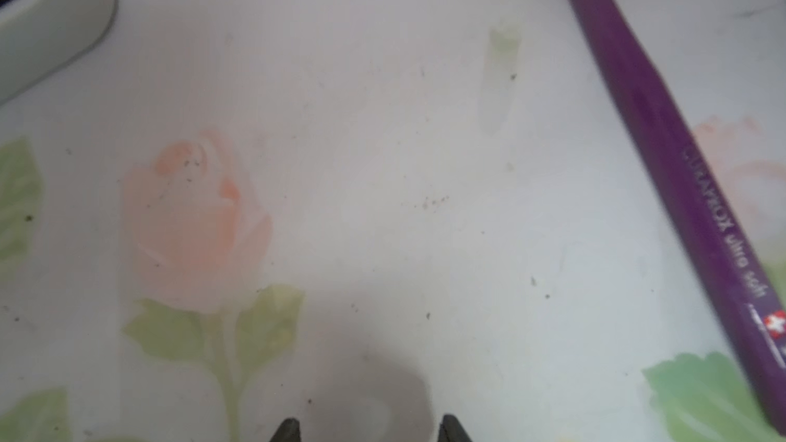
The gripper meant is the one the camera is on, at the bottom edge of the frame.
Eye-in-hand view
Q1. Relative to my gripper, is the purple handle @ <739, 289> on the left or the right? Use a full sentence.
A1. Relative to the end effector, the purple handle @ <739, 289> falls on the right.

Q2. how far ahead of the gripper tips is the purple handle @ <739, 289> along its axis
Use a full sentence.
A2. Measured along the approach axis, the fingertips are short of the purple handle @ <739, 289> by 19mm.

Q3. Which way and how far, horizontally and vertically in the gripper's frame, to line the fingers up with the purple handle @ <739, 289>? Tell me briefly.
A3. Shift 102mm right and 33mm up.

